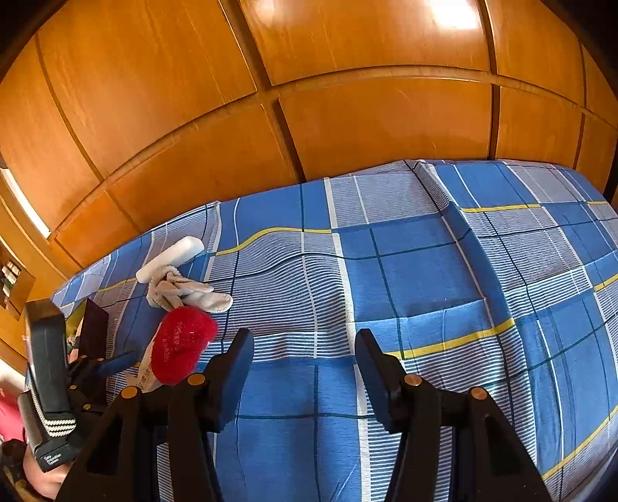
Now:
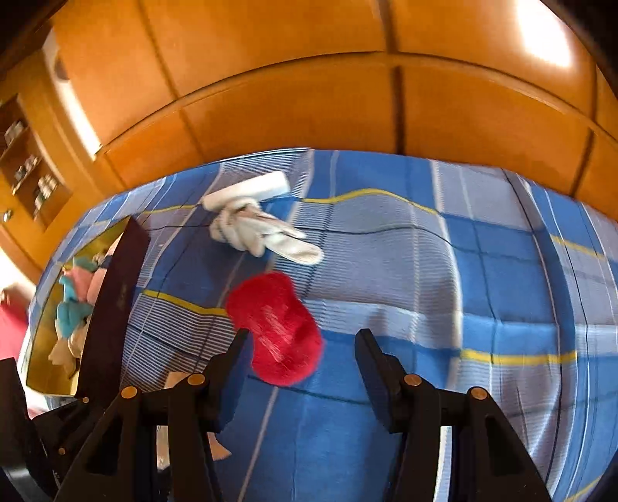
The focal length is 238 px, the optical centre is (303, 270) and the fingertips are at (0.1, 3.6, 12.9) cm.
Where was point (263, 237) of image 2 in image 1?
[182, 298]
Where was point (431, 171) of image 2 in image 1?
[326, 190]
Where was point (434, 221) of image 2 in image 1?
[326, 240]
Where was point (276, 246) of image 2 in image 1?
[197, 302]
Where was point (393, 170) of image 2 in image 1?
[287, 203]
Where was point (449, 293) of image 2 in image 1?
[340, 308]
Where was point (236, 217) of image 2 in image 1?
[159, 287]
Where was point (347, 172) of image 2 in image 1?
[246, 218]
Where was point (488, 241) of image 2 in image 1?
[388, 240]
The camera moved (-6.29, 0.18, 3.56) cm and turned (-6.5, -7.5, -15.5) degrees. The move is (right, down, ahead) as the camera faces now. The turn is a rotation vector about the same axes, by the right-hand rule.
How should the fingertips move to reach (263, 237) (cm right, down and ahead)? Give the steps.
Same point in image 1: (182, 298)
Lens distortion: too large to triangulate
Depth by eye: about 21.0 cm
Right of the camera = (x - centre x) * depth / focal length = (263 - 303) * 21.0 / 238 = -3.5 cm
Down from the camera = (y - centre y) * depth / focal length = (237 - 270) * 21.0 / 238 = -2.9 cm
Offset = (right, down, depth) - fingertips = (-3.5, -2.9, 21.0) - (0.1, 3.6, 12.9) = (-3.6, -6.5, 8.1) cm
Between the fingers? no
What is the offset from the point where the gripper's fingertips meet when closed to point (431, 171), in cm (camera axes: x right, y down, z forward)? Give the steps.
Same point in image 1: (326, 190)
Lens distortion: too large to triangulate
Depth by eye: about 25.1 cm
Right of the camera: about 16.1 cm
Down from the camera: about -12.5 cm
Offset = (right, down, depth) - fingertips = (16.1, -12.5, 25.1) - (0.1, 3.6, 12.9) = (16.0, -16.1, 12.2) cm
Between the fingers? no
